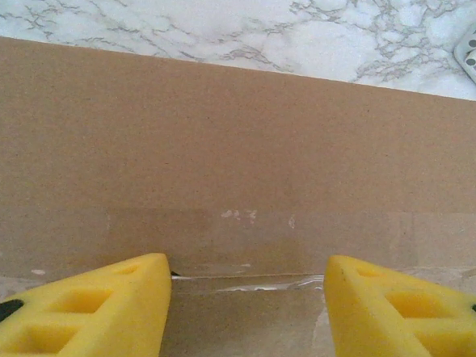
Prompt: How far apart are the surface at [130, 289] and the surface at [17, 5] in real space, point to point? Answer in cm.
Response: approximately 26.5 cm

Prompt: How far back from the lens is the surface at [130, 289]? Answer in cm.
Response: approximately 7.1 cm

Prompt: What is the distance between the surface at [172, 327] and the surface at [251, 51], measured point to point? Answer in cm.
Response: approximately 24.8 cm

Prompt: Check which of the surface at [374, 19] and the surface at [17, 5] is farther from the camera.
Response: the surface at [374, 19]

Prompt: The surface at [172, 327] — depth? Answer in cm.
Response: approximately 8.7 cm

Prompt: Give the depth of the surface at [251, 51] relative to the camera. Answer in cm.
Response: approximately 27.9 cm

